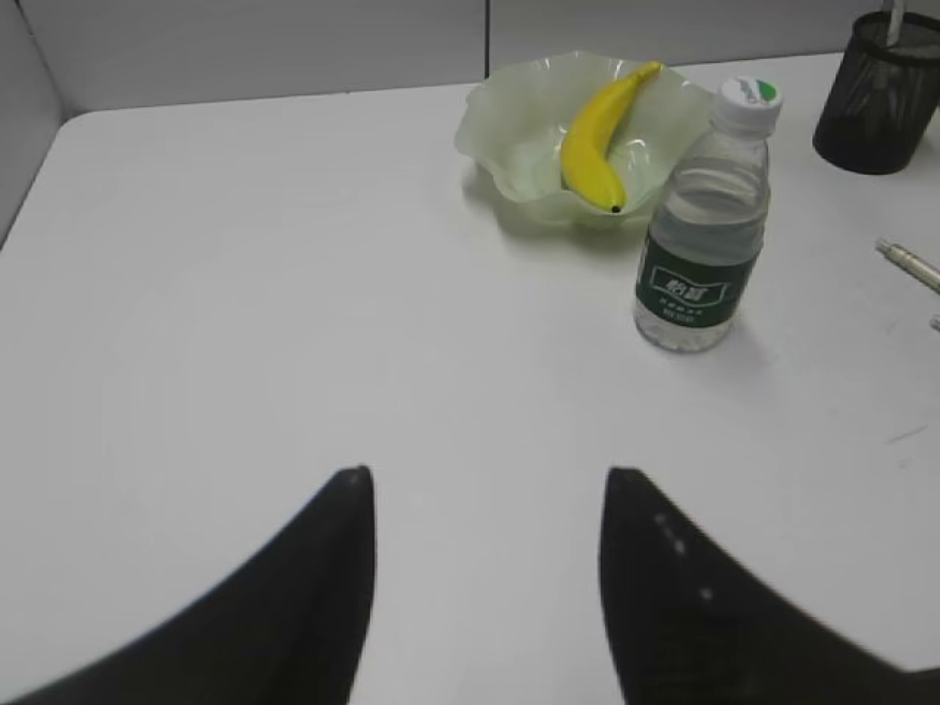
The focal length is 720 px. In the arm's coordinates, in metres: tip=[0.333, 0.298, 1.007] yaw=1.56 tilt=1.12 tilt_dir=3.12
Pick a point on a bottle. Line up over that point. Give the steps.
Bottle: pixel (705, 243)
Where the gripper would land: below the image
Error right in the image: about 0.128 m
Error up in the image: about 0.247 m
Image right, in the arm's axes = (cos(yaw), sin(yaw)) = (cos(1.56), sin(1.56)) = (0.011, 1.000)
Image up, in the arm's axes = (-sin(yaw), cos(yaw)) = (-1.000, 0.011)
Move = error right * image right + error up * image up = 0.128 * (0.011, 1.000) + 0.247 * (-1.000, 0.011) = (-0.246, 0.131) m
Target = tip + move = (0.333, 0.298) + (-0.246, 0.131) = (0.087, 0.429) m
Length of the move = sqrt((-0.246)^2 + 0.131^2) = 0.279 m
Lined up to begin with (within 0.02 m)? 0.279 >= 0.02, so no
